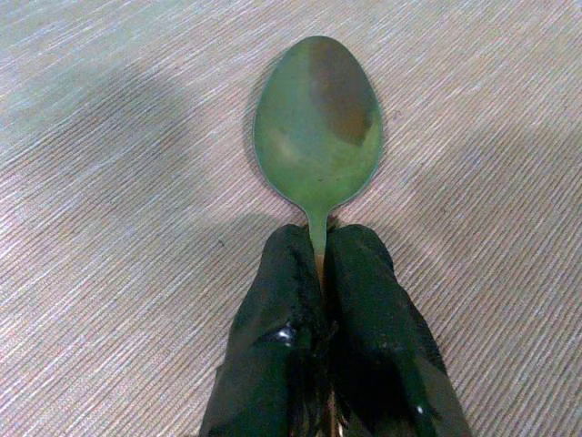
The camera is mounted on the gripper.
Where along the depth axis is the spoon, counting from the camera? 11.8 cm
